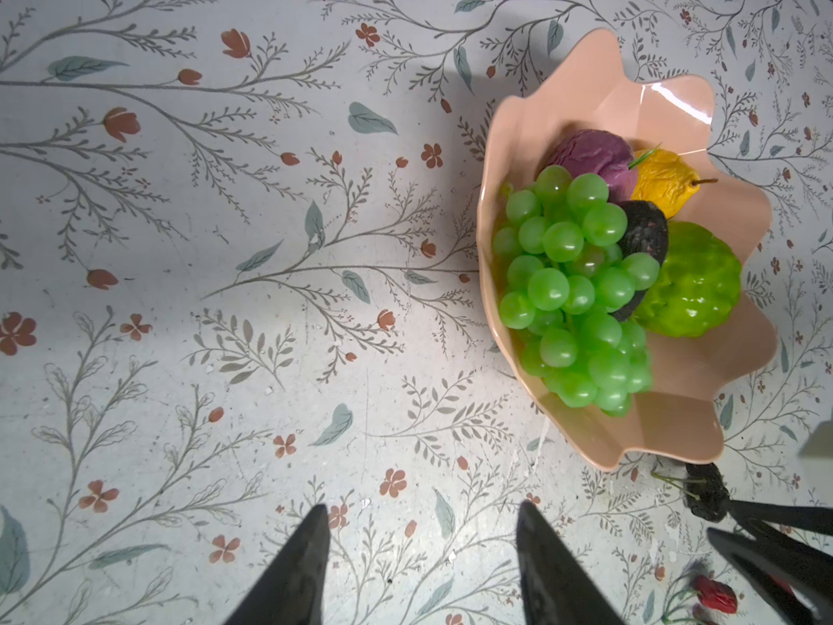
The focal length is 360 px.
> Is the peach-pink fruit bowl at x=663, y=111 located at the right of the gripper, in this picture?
yes
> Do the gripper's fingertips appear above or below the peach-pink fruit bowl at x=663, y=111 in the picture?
Below.
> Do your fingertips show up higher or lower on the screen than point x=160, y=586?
Higher.
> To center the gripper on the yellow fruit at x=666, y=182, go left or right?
right
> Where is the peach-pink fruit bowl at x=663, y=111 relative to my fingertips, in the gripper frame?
17.7cm right, 9.7cm up, 22.8cm forward.
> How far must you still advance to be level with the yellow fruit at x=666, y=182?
About 18.1cm.
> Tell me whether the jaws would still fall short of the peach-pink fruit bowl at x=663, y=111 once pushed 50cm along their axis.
no
